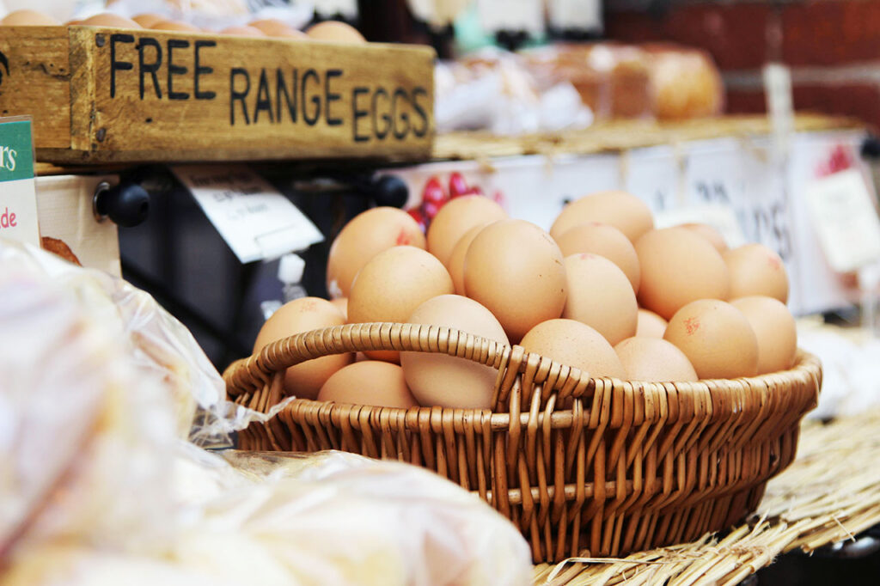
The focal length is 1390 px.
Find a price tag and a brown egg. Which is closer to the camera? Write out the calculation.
Price tag: pixel (248, 211), depth ≈ 87.1 cm
Brown egg: pixel (516, 275), depth ≈ 73.4 cm
Compare the depths: 73.4 < 87.1
Closer: brown egg
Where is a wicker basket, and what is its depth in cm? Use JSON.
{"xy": [553, 438], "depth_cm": 69.6}
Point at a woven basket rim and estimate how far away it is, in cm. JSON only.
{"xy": [500, 357], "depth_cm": 67.4}
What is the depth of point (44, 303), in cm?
52.5
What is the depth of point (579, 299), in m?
0.762
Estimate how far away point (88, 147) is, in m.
0.756
